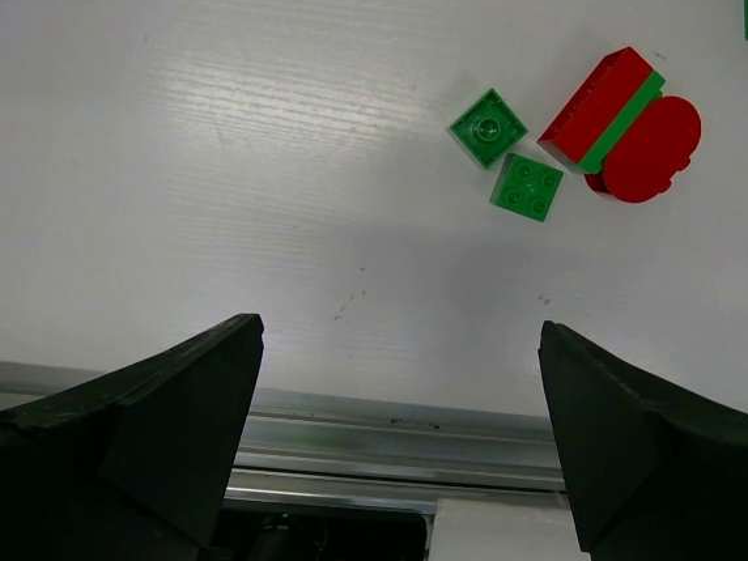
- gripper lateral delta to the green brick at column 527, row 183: 6.8 centimetres to the right
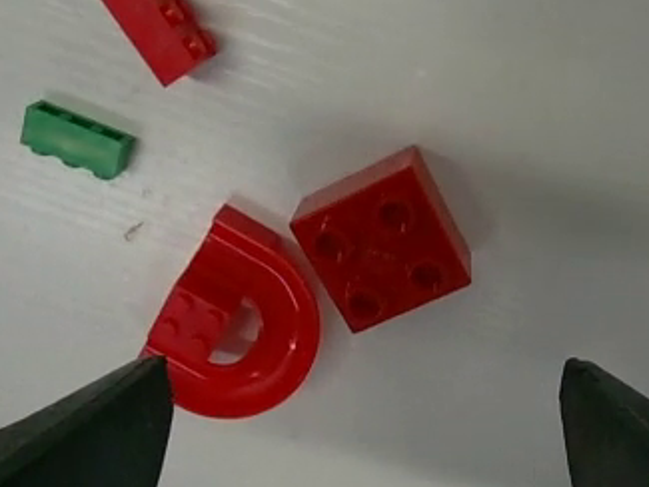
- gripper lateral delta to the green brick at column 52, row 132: 7.5 centimetres to the left
